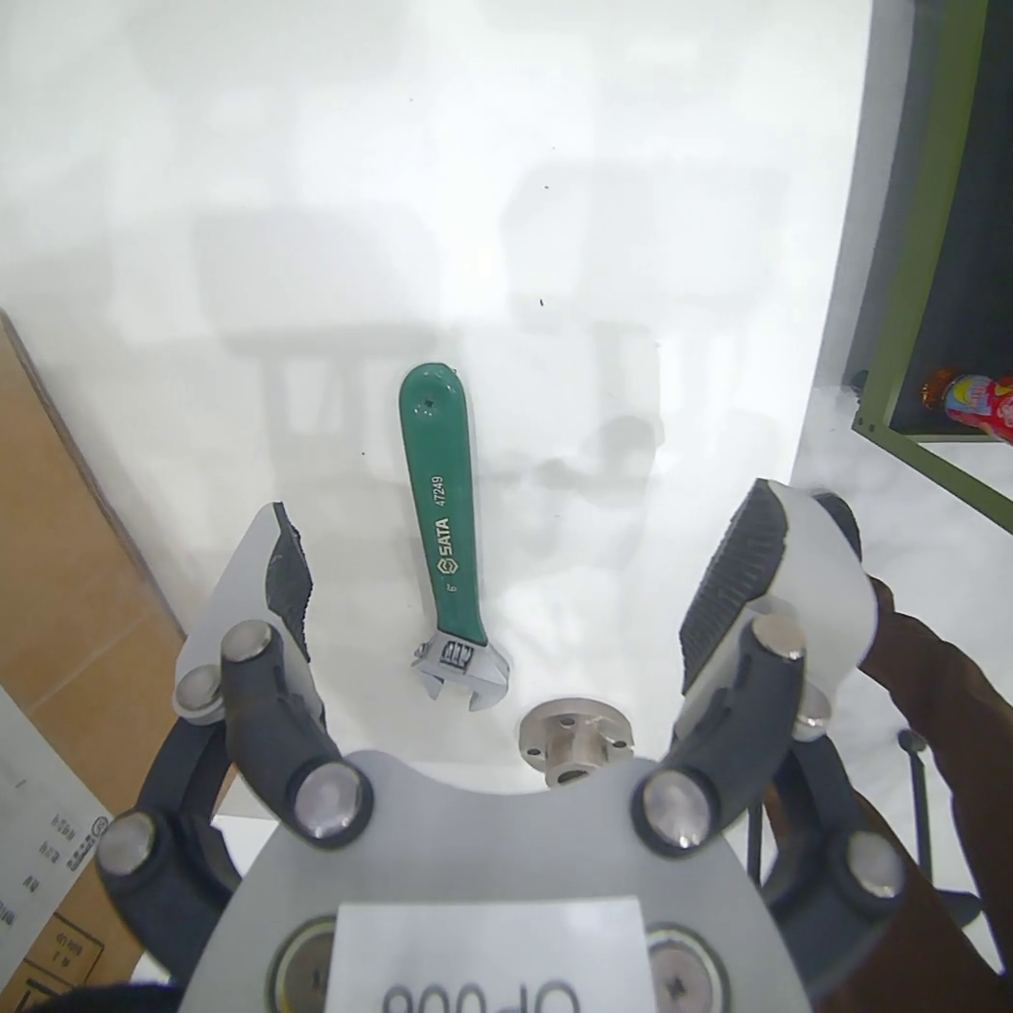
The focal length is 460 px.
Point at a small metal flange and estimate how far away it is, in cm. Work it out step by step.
Pixel: (577, 744)
Edges: (521, 757), (623, 714)
Apparent span = sqrt((623 - 521)^2 + (757 - 714)^2) = 111 px
Real span: about 5.5 cm
Distance from the camera = focal length * real span / apparent span = 460 * 5.5 / 111 = 22.8 cm
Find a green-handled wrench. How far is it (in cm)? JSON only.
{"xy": [441, 517], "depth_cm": 16.0}
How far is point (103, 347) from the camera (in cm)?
14.4
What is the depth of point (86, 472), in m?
0.170
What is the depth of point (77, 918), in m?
0.145
